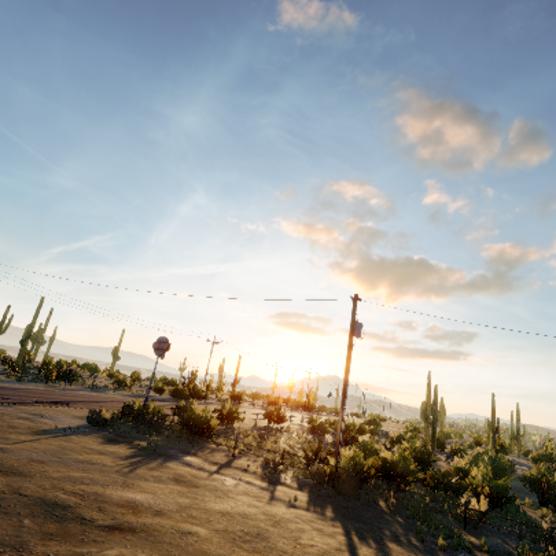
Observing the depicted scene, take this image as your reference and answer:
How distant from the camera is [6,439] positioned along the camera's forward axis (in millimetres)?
15236

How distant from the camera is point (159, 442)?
21.3 m

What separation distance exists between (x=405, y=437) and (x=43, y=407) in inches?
1279

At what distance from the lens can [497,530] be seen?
1765 centimetres

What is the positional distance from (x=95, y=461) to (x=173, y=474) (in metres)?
2.52

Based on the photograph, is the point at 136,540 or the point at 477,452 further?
the point at 477,452

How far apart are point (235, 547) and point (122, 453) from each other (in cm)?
818

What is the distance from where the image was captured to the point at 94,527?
963 cm

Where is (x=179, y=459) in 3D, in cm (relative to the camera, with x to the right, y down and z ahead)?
(-387, 698, 1825)

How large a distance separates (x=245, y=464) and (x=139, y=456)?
5.10 meters

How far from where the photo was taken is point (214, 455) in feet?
69.4

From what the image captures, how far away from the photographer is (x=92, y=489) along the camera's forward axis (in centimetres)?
1187

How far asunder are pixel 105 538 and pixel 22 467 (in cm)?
463

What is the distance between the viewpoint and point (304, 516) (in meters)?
13.8

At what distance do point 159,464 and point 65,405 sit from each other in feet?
40.9

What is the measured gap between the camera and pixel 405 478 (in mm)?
21590

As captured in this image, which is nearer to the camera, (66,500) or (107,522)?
(107,522)

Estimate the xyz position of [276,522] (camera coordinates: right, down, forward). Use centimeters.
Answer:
(-3, 645, 1269)

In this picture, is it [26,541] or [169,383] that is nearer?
[26,541]

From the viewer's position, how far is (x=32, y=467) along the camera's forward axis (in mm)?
12601

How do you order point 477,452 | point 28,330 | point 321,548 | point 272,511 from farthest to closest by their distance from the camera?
1. point 28,330
2. point 477,452
3. point 272,511
4. point 321,548

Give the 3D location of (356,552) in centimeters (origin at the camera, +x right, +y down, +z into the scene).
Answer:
(191, 661, 1164)

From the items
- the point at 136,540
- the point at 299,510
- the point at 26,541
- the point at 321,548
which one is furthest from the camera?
the point at 299,510
